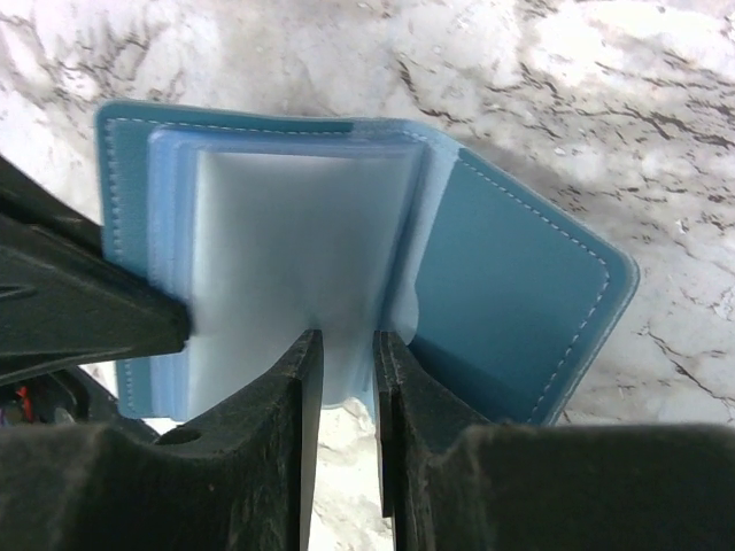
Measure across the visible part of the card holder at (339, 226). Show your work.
Actual size: about 12.1 cm
Edges: (110, 260), (634, 265)
Size in the image = sqrt((634 - 110)^2 + (265 - 260)^2) = 524 px
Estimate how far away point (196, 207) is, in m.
0.116
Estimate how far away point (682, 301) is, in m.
0.137
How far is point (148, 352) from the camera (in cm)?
12.9
